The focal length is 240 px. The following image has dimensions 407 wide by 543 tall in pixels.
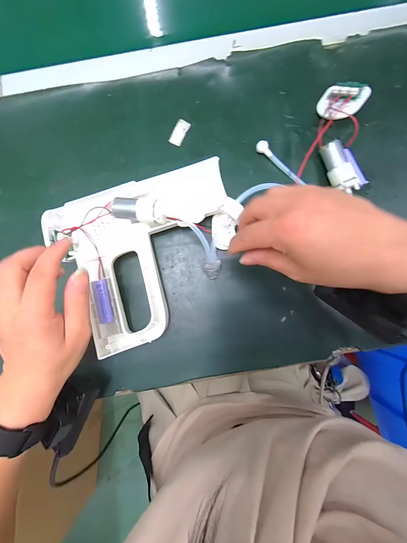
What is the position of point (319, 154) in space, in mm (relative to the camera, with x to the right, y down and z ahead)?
(147, -148, 299)

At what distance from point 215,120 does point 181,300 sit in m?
0.24

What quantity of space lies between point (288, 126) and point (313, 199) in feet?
0.68

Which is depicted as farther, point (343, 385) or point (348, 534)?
point (343, 385)

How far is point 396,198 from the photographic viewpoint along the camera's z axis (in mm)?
302

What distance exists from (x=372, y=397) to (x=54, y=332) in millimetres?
658

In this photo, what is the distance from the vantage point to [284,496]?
0.516 feet

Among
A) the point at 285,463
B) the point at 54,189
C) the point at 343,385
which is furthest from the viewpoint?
the point at 343,385

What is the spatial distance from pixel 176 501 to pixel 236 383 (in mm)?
205

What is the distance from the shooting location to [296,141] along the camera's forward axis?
0.992ft

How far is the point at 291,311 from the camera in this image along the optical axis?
29.5 cm

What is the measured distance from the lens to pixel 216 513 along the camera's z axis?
0.481ft

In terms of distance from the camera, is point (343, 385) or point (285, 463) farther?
point (343, 385)

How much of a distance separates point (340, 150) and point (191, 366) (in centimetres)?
32.2

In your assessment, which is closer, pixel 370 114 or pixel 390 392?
pixel 370 114

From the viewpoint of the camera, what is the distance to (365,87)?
28.5 cm

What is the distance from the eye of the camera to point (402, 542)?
130 mm

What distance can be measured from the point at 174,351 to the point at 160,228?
0.15m

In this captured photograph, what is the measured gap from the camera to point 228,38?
325mm

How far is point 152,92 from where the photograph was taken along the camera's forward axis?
31.8 cm

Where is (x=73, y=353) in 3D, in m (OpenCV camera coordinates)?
(-0.108, 0.068, 0.196)

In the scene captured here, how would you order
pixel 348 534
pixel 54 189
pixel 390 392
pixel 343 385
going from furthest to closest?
pixel 390 392 → pixel 343 385 → pixel 54 189 → pixel 348 534

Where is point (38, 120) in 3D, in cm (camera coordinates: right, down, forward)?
(-21.8, -19.9, 31.3)
